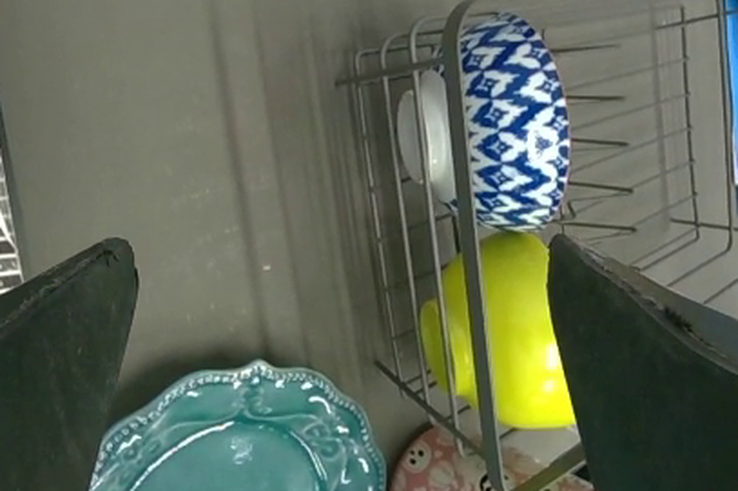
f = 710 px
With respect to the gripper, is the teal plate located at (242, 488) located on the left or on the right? Left.
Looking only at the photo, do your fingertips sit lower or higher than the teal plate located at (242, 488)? Higher.
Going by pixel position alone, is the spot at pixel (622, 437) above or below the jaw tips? Below.
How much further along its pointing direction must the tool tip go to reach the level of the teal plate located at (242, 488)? About 2.8 centimeters.
